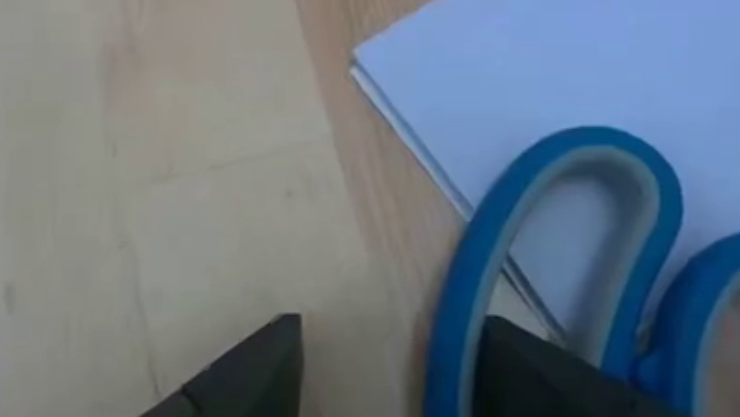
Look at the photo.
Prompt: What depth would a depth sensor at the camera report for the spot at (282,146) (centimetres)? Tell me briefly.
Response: Maybe 10.7 centimetres.

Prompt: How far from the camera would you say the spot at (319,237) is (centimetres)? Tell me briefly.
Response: About 10.3 centimetres from the camera.

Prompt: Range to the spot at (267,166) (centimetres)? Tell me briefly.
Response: I'd estimate 10.6 centimetres.

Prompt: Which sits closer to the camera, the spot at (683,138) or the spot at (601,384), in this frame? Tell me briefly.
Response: The spot at (601,384) is closest.

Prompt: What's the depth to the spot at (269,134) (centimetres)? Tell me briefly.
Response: It's about 10.8 centimetres away.

